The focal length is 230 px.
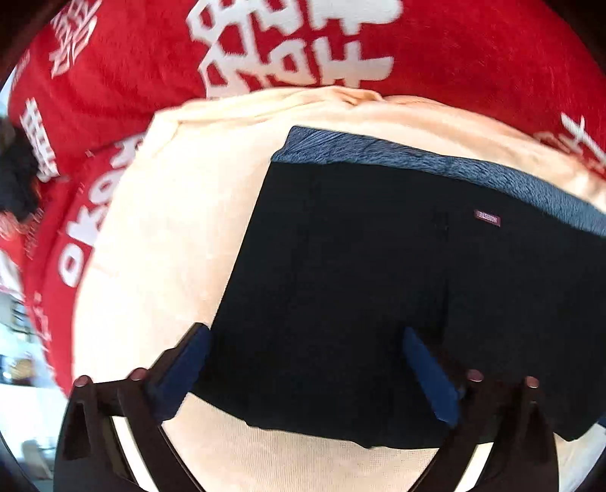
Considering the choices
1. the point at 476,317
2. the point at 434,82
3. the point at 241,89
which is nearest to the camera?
the point at 476,317

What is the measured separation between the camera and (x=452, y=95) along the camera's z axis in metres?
0.13

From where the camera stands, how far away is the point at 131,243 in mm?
191

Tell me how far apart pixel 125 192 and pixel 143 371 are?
0.859ft

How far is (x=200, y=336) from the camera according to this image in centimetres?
9.5

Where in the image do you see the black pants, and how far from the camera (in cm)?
(360, 288), 11.2 cm

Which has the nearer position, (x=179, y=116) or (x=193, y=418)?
(x=193, y=418)

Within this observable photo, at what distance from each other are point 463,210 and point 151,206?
26.6cm

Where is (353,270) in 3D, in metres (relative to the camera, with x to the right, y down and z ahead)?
(0.024, 0.006, 0.116)

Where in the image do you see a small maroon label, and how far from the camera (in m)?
(487,218), 0.107 m

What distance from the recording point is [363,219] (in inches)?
4.85

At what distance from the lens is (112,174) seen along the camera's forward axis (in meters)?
0.27

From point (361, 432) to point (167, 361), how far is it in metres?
0.09

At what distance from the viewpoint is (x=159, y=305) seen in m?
0.16

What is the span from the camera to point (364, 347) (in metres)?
0.10

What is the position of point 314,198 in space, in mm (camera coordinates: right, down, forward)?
(5, -35, 134)

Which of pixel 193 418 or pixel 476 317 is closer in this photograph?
pixel 476 317

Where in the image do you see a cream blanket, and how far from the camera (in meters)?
(162,235), 0.182 meters

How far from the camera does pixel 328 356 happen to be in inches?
4.11
